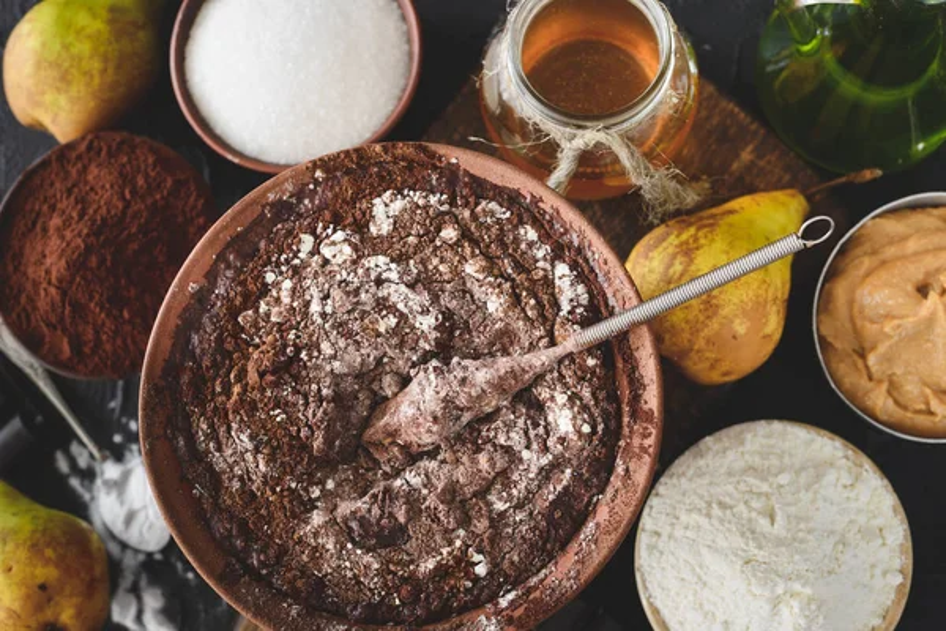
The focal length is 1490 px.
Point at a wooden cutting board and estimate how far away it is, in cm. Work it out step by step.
Pixel: (699, 158)
Endpoints: (465, 85), (815, 275)
Span in the image = sqrt((815 - 465)**2 + (275 - 85)**2) = 398 px
Actual span ~ 19.1 cm
Depth = focal length * actual span / span in the image = 1490 * 19.1 / 398 = 71.5 cm
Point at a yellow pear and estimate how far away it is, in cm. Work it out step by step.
Pixel: (732, 306)
Endpoints: (692, 379), (748, 196)
Span in the image = sqrt((748 - 692)**2 + (379 - 196)**2) = 191 px
Actual span ~ 8.5 cm
Depth = focal length * actual span / span in the image = 1490 * 8.5 / 191 = 66.3 cm
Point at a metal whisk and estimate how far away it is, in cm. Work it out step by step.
Pixel: (700, 286)
Endpoints: (568, 346), (833, 223)
Span in the image = sqrt((833 - 568)**2 + (346 - 223)**2) = 292 px
Actual span ~ 11.4 cm
Depth = focal length * actual span / span in the image = 1490 * 11.4 / 292 = 58.2 cm
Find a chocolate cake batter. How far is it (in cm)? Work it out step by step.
Pixel: (353, 355)
Endpoints: (385, 620), (401, 156)
Span in the image = sqrt((401 - 385)**2 + (620 - 156)**2) = 464 px
Actual span ~ 18.8 cm
Depth = focal length * actual span / span in the image = 1490 * 18.8 / 464 = 60.4 cm
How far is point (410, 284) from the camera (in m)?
0.61
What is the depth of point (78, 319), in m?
0.71
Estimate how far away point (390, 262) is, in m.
0.61
